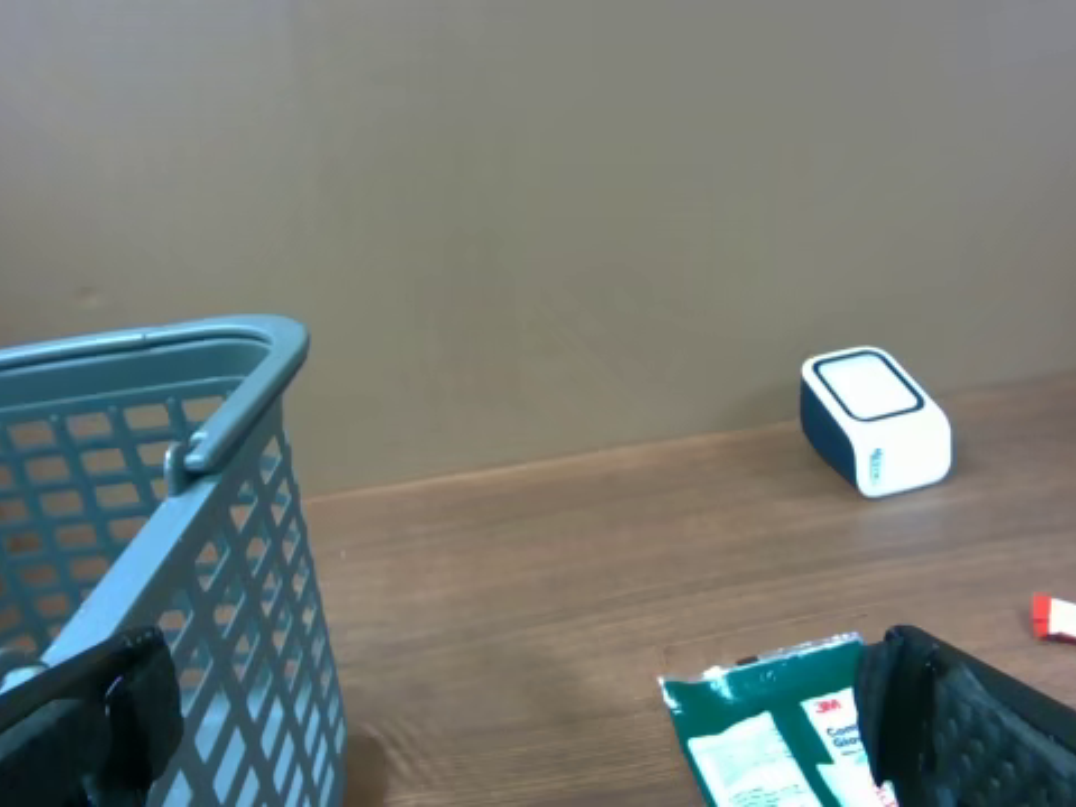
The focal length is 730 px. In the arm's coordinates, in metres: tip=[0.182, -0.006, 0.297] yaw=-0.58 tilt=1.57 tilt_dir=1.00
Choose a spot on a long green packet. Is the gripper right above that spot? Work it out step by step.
Long green packet: pixel (763, 718)
Going straight down, the gripper lands: below the picture
Gap right in the picture ≈ 0.096 m
Gap up in the picture ≈ 0.233 m
Picture right, in the arm's axes = (cos(yaw), sin(yaw)) = (cos(-0.58), sin(-0.58)) = (0.836, -0.548)
Picture up, in the arm's axes = (-sin(yaw), cos(yaw)) = (0.548, 0.836)
Move = gap right × picture right + gap up × picture up = 0.096 × (0.836, -0.548) + 0.233 × (0.548, 0.836) = (0.208, 0.142) m
New position = tip + move = (0.182, -0.006) + (0.208, 0.142) = (0.390, 0.136) m
Distance to move = √(0.208² + 0.142²) = 0.252 m
Lined up (within 0.02 m)? 0.252 ≥ 0.02, so no
